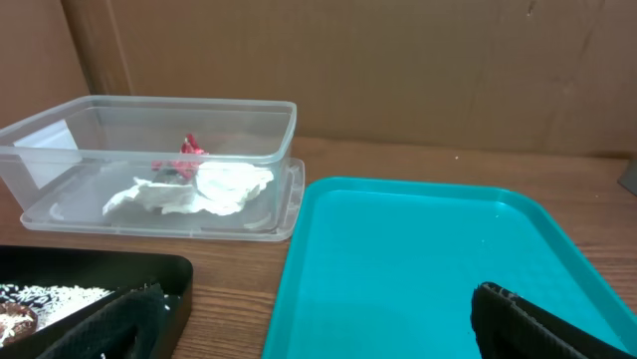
how far do I still have to push forward to be even with the small brown food scrap
I need it in metres. Answer: 0.100 m
How much more forward travel do the fingers need to be level with the black tray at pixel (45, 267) (metres)? Answer: 0.155 m
The black tray - right of the hand or not? Answer yes or no. Answer: no
Give me the in-plane correction for aiming the gripper at the small brown food scrap. I need it in metres. Answer: 0.226 m left, 0.127 m down
